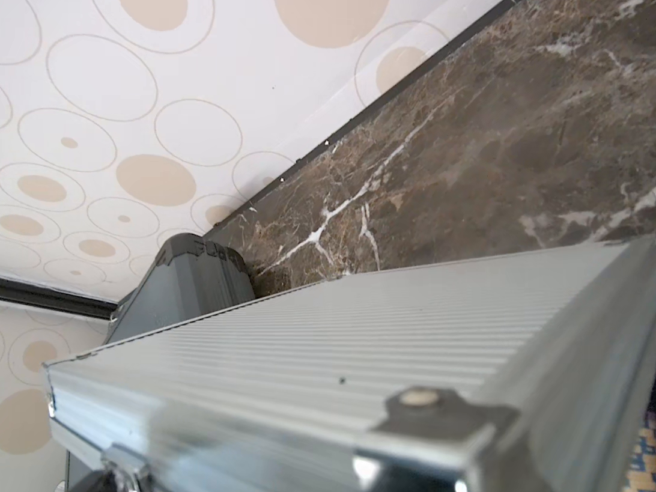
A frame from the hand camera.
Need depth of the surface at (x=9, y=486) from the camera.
0.654 m
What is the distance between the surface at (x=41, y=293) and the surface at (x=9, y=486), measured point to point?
0.324 m
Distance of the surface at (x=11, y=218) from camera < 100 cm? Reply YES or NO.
YES
